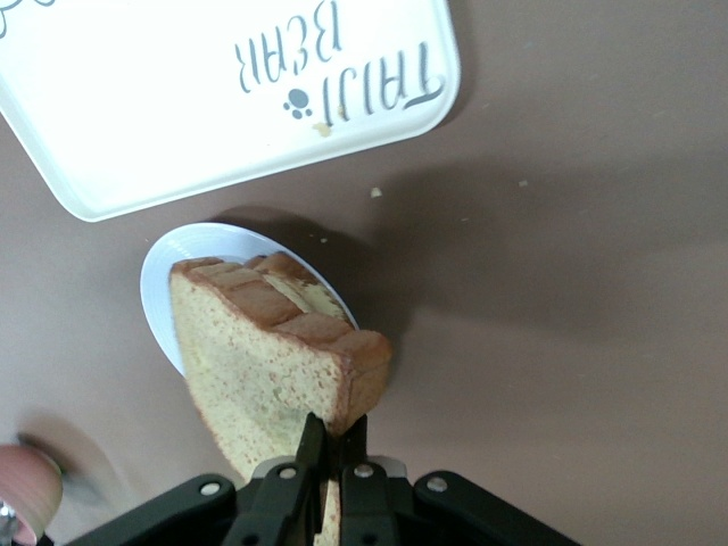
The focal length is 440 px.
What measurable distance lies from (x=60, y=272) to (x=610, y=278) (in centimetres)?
51.8

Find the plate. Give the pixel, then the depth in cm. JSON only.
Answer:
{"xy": [159, 284], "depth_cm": 37.0}

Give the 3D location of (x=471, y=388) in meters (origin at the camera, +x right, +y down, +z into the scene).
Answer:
(0.084, 0.091, 0.353)

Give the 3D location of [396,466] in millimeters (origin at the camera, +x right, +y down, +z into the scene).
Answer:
(9, 55, 126)

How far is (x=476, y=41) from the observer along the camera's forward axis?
0.235 meters

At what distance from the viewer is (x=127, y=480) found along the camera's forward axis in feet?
2.207

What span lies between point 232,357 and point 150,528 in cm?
8.8

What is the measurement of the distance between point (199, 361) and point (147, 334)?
307mm

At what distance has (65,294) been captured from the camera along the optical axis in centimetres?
48.5

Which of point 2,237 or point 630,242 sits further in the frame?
point 2,237

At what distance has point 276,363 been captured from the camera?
6.15 inches

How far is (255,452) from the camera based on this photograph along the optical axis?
0.186 m

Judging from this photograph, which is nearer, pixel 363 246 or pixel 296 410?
pixel 296 410

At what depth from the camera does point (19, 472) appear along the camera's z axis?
65.6 centimetres

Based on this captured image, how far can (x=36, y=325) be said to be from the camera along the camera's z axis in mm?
540

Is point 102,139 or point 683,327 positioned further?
point 102,139

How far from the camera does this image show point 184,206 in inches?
14.26

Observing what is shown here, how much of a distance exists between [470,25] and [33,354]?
0.649 meters
